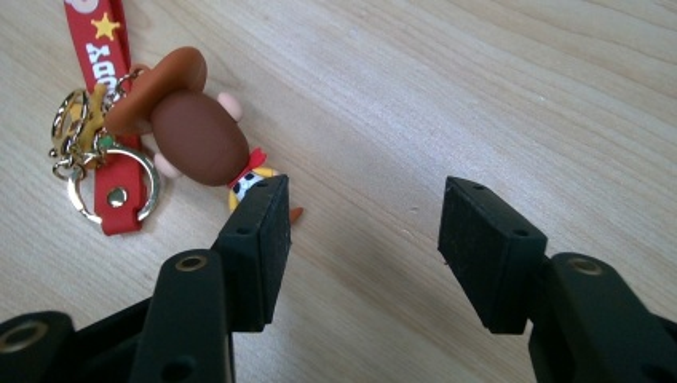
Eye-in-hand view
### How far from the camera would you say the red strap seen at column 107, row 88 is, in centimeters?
13.3

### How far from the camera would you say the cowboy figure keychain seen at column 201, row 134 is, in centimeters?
11.2

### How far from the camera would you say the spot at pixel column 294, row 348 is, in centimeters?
12.3

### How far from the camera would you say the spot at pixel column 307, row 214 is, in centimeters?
13.2

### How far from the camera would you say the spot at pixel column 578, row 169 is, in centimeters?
13.8

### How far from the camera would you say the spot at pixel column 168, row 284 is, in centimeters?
6.1

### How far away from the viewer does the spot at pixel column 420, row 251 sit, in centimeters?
13.1

